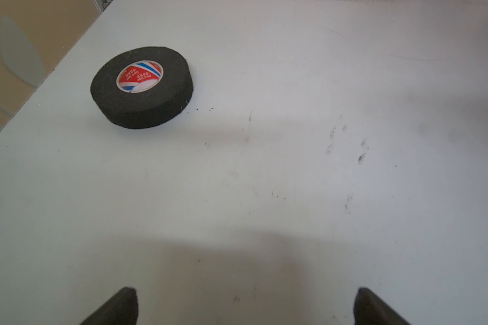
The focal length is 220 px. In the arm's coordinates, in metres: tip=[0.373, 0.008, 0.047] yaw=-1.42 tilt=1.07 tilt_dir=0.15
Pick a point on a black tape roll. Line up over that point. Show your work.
Black tape roll: at (140, 90)
Spot straight below the gripper: (246, 308)
Error right in the picture ≈ -0.093 m
Error up in the picture ≈ 0.157 m
Picture right, in the arm's axes = (cos(yaw), sin(yaw)) = (cos(-1.42), sin(-1.42)) = (0.150, -0.989)
Picture up, in the arm's axes = (-sin(yaw), cos(yaw)) = (0.989, 0.150)
Move = error right × picture right + error up × picture up = -0.093 × (0.150, -0.989) + 0.157 × (0.989, 0.150) = (0.141, 0.116) m
New position = tip + move = (0.373, 0.008) + (0.141, 0.116) = (0.514, 0.124) m
Length of the move = √(0.141² + 0.116²) = 0.183 m
Lined up before the move (within 0.02 m)? 0.183 ≥ 0.02, so no
